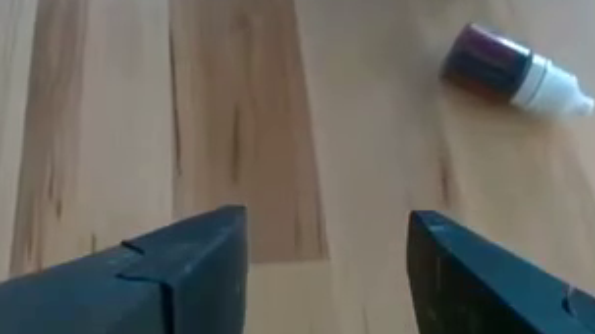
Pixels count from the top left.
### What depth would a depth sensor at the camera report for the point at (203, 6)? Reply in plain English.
In camera coordinates, the point at (203, 6) has a depth of 218 millimetres.

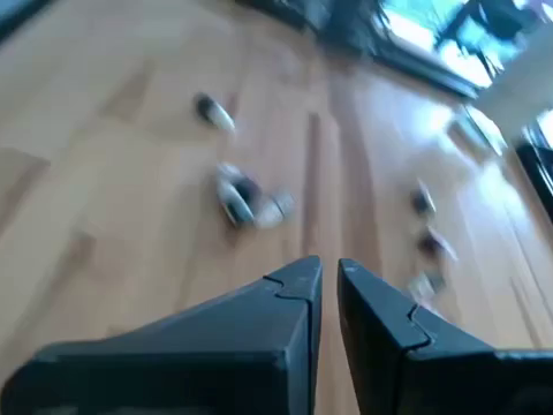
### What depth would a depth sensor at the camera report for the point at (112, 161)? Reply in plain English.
In camera coordinates, the point at (112, 161) has a depth of 331 millimetres.

